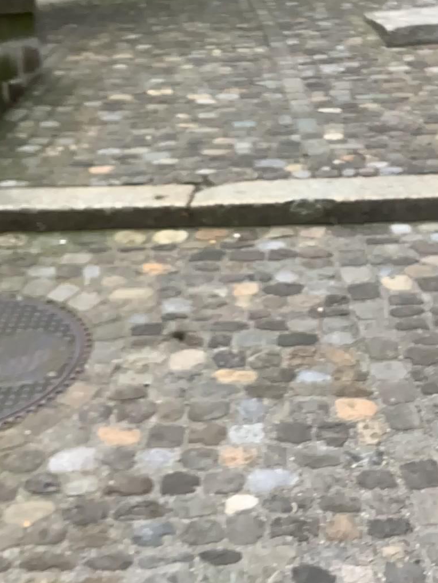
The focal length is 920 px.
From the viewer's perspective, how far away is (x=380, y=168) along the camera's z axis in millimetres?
3449

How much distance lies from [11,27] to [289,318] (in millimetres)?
2404

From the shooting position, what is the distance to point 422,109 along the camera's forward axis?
4128 mm

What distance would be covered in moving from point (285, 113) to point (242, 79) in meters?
0.66

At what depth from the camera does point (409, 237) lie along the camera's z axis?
3.05 m

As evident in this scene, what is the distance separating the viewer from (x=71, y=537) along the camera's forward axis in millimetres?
1939

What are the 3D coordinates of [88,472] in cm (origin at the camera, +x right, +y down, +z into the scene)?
(-29, 40, 211)

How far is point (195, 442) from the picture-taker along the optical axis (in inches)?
85.6

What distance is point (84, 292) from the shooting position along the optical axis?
112 inches

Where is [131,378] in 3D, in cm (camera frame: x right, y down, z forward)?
(-23, 22, 242)

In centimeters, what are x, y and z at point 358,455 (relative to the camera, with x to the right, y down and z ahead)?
(32, 38, 211)

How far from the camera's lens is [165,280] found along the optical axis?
2870mm

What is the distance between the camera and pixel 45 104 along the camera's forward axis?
4.45 meters

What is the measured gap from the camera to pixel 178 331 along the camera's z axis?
103 inches
